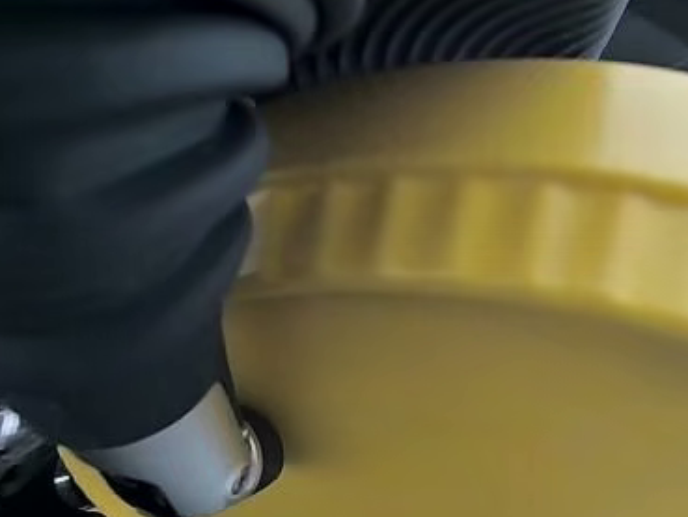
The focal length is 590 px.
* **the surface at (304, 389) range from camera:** 12 cm
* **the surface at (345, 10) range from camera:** 7 cm
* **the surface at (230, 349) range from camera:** 12 cm
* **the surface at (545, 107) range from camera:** 7 cm
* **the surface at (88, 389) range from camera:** 7 cm
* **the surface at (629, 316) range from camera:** 7 cm
